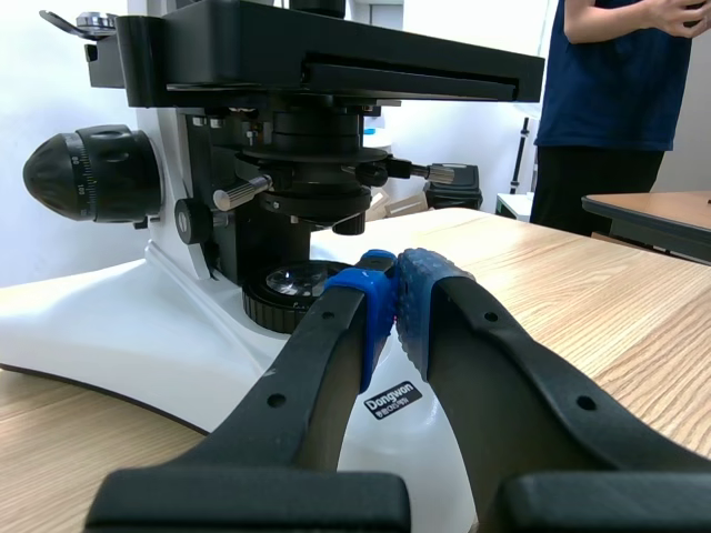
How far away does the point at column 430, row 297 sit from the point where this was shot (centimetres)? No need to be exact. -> 11 cm from the camera.
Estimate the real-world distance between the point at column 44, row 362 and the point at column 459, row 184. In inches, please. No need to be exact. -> That's roughly 81 in.
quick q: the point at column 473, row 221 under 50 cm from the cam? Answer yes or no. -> No
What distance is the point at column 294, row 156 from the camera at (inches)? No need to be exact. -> 6 in, roughly.
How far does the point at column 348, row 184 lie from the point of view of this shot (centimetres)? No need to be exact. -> I'd estimate 18 cm.
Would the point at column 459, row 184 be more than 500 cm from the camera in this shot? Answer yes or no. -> No
